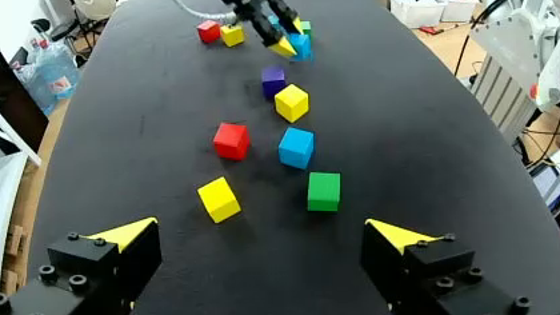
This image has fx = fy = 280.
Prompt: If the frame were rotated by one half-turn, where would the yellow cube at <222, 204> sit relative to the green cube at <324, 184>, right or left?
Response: right

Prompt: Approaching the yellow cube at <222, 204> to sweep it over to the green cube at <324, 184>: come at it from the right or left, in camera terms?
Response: left

